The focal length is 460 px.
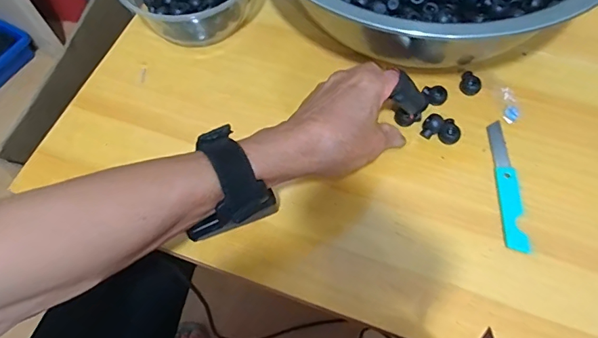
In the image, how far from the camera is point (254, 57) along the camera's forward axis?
45.5cm

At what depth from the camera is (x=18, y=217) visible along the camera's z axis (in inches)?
8.88

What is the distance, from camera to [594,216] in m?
0.356

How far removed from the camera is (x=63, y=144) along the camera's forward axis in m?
0.416

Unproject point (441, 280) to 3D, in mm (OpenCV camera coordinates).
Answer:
(107, 83, 340)

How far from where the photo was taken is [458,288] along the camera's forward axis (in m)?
0.337

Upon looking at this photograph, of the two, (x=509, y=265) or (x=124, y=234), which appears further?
(x=509, y=265)

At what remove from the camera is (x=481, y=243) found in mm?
353

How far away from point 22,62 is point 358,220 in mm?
1057

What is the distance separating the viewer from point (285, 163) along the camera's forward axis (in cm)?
28.8

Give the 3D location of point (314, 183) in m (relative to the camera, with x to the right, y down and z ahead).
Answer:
(0.013, 0.012, 0.378)

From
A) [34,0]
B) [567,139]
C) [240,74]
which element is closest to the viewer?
[567,139]

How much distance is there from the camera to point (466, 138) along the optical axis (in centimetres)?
39.8

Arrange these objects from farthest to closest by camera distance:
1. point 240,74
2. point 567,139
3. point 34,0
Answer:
point 34,0 → point 240,74 → point 567,139

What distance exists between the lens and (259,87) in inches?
17.19

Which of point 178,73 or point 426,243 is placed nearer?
point 426,243

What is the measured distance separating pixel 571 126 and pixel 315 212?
0.238 metres

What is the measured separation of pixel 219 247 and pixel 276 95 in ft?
0.504

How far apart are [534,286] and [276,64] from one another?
29.6 cm

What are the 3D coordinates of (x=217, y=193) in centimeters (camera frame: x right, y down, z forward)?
(-4.9, 1.5, 27.5)

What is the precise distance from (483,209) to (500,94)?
4.53 inches

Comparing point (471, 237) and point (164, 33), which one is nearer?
point (471, 237)

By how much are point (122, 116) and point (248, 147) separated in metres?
0.202
